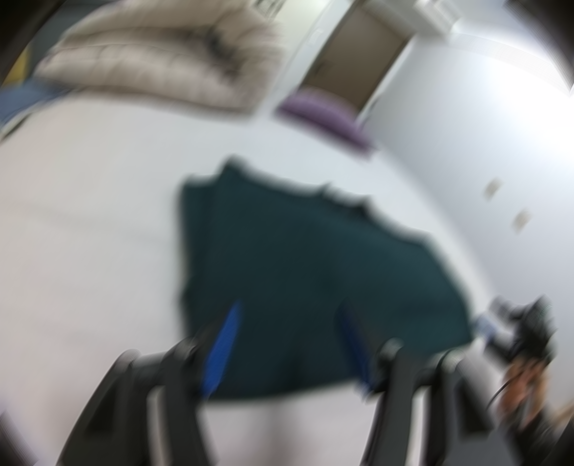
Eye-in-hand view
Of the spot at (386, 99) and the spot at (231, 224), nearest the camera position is the spot at (231, 224).
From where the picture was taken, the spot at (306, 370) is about 147 mm away.
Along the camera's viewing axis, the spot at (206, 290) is 152 mm out.
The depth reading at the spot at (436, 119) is 1452 mm.
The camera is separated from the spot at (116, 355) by 100 mm.
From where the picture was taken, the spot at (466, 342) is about 268 mm away.
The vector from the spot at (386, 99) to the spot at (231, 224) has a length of 2916 mm.
